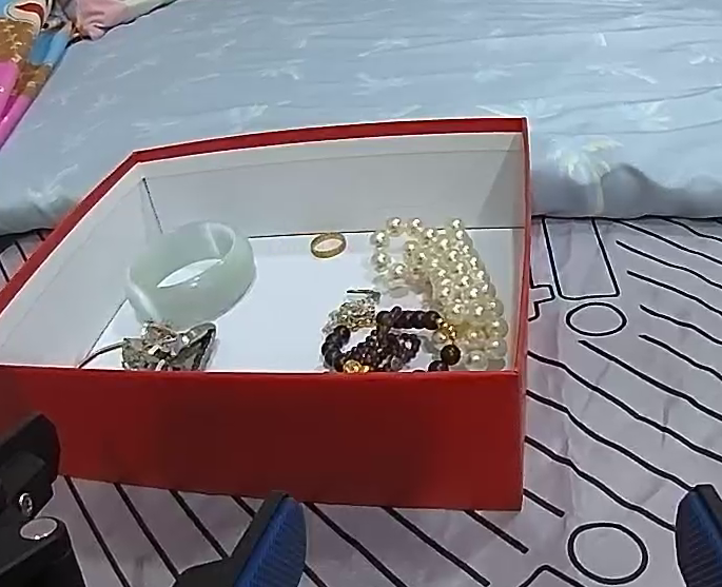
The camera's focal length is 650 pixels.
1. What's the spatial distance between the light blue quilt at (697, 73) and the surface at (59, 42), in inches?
29 in.
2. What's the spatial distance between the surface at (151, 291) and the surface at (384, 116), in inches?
7 in.
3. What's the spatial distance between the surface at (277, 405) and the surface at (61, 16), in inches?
33 in.
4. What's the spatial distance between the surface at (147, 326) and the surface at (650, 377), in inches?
10 in.
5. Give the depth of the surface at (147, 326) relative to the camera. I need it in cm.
33 cm.
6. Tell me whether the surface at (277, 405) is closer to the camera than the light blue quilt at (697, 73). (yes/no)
Yes.
